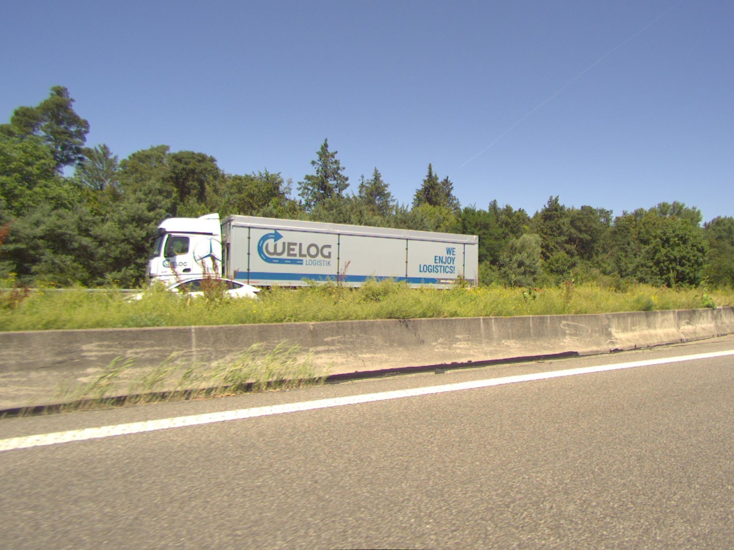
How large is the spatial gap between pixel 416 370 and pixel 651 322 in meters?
8.05

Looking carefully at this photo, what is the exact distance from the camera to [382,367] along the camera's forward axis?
7107 millimetres

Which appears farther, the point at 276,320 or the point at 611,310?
the point at 611,310

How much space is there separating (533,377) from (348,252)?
15621 mm

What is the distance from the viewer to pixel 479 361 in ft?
25.7

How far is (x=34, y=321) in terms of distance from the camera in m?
5.39

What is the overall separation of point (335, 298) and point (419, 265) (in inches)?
623

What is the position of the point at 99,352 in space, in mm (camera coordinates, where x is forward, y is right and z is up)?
(5410, -3135, -876)

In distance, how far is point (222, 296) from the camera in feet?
25.8

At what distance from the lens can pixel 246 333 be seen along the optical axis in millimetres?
6158

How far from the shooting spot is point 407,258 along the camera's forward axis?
23.2m

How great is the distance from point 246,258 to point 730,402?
55.9 feet

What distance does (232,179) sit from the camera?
63.1 metres

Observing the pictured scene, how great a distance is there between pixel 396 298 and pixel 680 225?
209 feet

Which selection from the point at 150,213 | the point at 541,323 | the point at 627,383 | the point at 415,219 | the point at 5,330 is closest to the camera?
the point at 5,330

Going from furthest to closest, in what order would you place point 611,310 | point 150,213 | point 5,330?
1. point 150,213
2. point 611,310
3. point 5,330

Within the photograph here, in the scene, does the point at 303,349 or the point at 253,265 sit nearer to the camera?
the point at 303,349

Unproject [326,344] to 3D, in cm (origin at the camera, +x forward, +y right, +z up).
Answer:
(675, -60, -99)

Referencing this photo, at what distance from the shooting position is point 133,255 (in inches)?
1396

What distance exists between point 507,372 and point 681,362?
373cm

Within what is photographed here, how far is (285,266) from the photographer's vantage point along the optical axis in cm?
2014

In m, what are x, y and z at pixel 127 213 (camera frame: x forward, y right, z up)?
(35.52, -18.44, 4.56)

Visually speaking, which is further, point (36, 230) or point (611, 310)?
point (36, 230)
